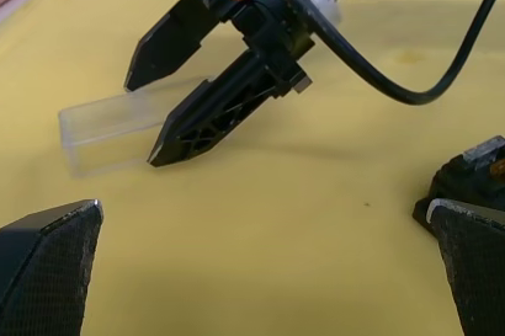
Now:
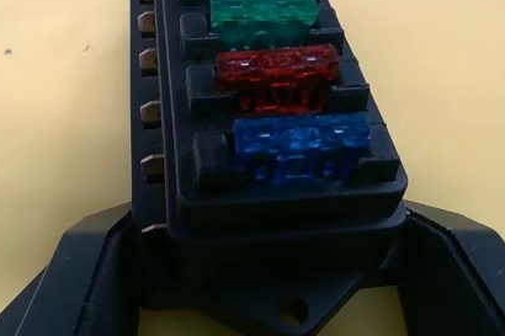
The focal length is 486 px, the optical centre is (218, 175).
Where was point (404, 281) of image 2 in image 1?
on the gripper
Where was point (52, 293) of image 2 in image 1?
on the gripper
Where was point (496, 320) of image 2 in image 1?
on the gripper
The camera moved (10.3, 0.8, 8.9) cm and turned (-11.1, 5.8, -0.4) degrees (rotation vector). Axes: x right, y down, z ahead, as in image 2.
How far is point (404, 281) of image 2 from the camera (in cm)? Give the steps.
Match in image 1: it moves with the camera, so can't triangulate
Depth ≈ 8.4 cm
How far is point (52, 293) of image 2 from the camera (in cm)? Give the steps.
Match in image 1: it moves with the camera, so can't triangulate
Depth ≈ 6.3 cm
